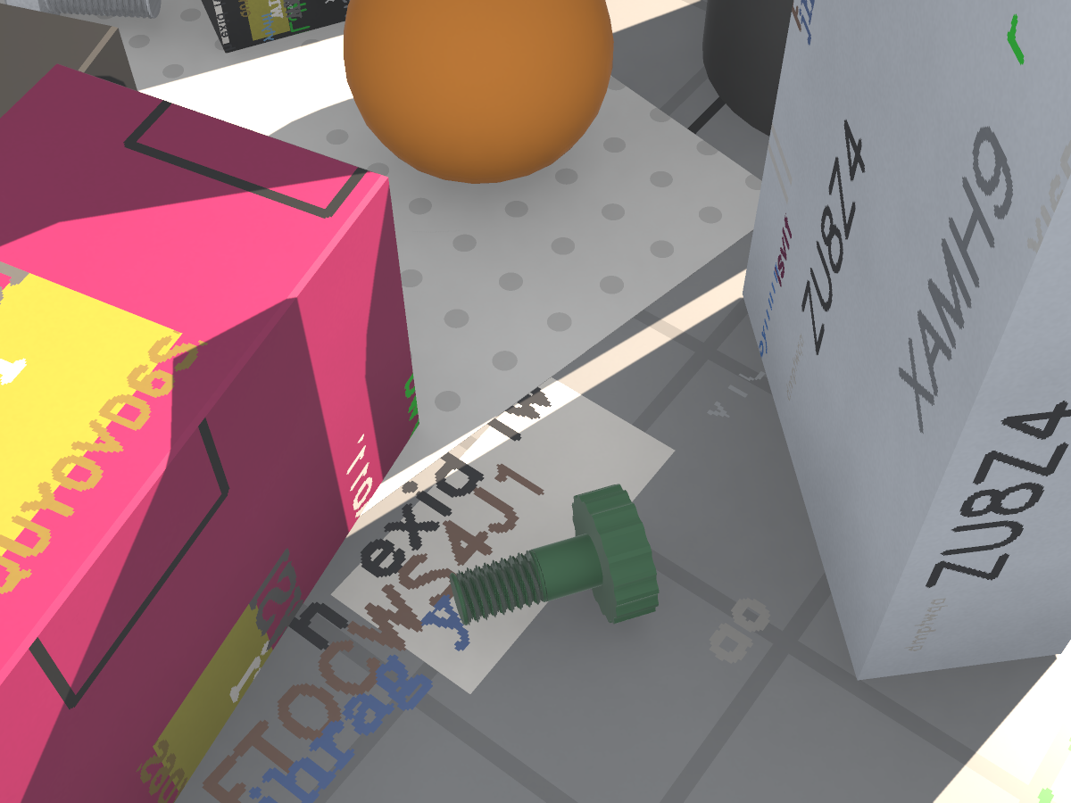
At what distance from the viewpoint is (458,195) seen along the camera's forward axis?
0.32 meters

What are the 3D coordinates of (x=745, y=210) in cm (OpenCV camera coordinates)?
(4.8, -4.4, 31.5)

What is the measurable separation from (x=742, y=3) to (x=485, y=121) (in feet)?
0.23

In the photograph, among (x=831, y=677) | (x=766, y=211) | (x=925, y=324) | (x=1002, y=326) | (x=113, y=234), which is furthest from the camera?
(x=766, y=211)

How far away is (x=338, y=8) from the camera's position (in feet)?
1.15

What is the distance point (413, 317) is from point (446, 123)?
4.2cm

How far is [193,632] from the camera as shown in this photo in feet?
0.71

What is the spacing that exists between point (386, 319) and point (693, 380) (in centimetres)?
7.4

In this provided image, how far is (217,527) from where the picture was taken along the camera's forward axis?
0.692 ft

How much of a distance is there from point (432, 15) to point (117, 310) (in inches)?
4.17

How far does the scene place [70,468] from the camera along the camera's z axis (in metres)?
0.19

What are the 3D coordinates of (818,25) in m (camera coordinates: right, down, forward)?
(0.046, -0.062, 0.225)

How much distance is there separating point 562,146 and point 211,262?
111mm

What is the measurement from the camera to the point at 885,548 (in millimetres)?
221

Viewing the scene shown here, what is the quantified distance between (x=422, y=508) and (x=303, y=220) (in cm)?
7.3

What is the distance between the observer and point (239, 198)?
22.0 cm

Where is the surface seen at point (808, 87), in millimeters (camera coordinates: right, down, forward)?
(47, -54, 235)

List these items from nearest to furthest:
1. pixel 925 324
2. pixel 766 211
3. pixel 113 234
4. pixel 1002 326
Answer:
pixel 1002 326, pixel 925 324, pixel 113 234, pixel 766 211

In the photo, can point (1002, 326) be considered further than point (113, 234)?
No

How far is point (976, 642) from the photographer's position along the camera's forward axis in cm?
23.9

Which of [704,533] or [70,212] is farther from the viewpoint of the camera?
[704,533]

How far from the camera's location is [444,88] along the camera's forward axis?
0.28 meters
